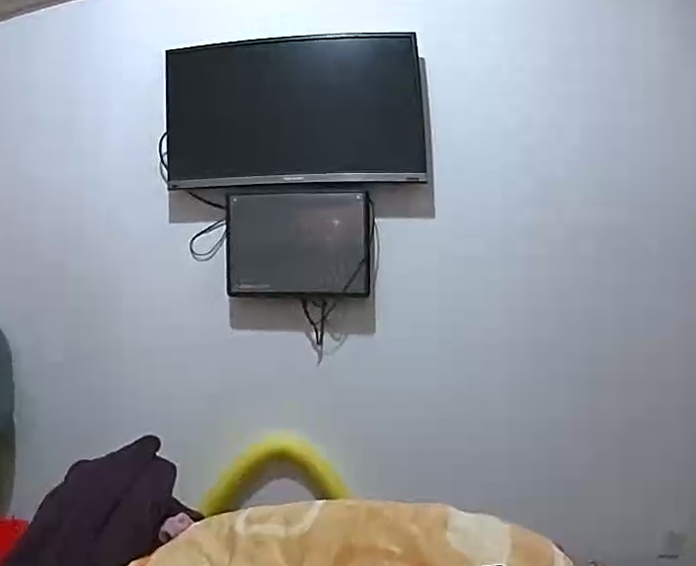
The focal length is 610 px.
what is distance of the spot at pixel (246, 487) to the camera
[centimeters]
around 171.4 cm
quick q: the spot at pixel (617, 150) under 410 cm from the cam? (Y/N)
Y
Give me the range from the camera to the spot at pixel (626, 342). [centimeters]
around 166.8 cm
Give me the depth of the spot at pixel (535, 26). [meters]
around 1.692 m
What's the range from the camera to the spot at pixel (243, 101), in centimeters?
around 167.4 cm
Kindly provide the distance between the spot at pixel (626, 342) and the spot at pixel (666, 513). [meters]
around 0.559 m
